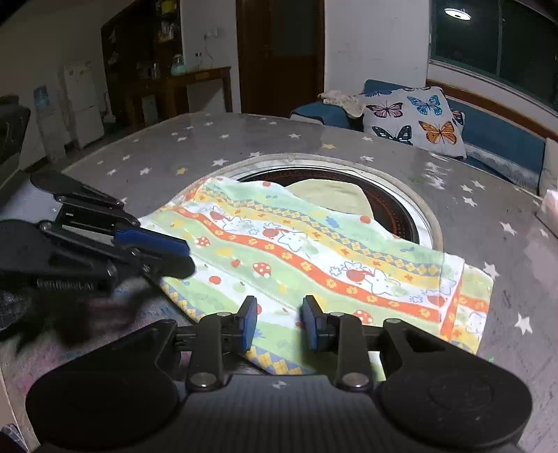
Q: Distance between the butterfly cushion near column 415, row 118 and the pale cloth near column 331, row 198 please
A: Approximately 4.2 ft.
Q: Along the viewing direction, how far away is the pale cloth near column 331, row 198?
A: Close to 0.9 ft.
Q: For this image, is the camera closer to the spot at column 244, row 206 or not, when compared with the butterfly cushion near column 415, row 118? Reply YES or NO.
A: YES
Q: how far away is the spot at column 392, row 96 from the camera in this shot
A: The depth is 4.1 ft.
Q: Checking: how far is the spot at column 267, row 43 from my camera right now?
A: I'd say 6.3 ft.
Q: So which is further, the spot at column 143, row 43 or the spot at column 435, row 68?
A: The more distant is the spot at column 143, row 43.
